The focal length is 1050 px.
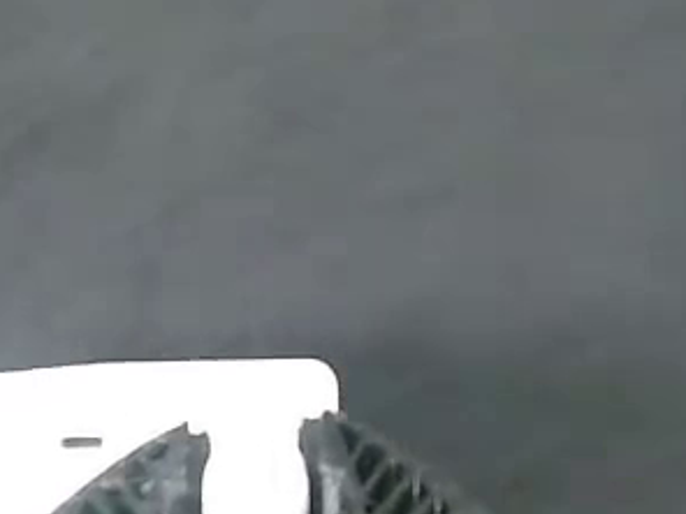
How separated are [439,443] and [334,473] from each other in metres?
0.045

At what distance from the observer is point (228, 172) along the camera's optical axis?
0.519 feet

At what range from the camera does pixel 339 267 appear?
0.159m

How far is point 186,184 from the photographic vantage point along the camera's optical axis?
0.517 ft

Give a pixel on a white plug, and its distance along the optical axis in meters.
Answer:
(15,464), 0.131 meters

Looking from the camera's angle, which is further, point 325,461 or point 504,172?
point 504,172

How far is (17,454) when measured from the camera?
132 millimetres

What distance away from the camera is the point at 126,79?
6.20 inches

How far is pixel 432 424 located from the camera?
15.9 centimetres

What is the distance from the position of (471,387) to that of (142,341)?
0.050 meters

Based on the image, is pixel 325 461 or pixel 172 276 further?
pixel 172 276

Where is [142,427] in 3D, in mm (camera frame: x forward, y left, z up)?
(133, 26, -22)

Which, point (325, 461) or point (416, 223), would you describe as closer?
point (325, 461)

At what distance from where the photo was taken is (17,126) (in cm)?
15.6

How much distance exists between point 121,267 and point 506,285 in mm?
58

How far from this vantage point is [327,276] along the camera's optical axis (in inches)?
6.24

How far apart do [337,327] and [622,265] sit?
0.045m

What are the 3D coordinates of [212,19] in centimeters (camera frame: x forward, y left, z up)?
(15.9, 2.0, 3.5)
